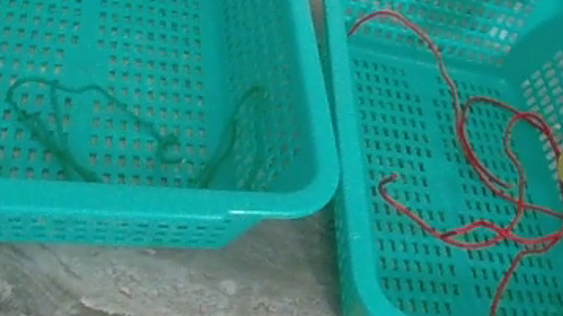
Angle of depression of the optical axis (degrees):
49°
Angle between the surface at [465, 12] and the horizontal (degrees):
80°
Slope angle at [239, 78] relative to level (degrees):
76°
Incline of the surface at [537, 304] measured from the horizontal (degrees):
0°
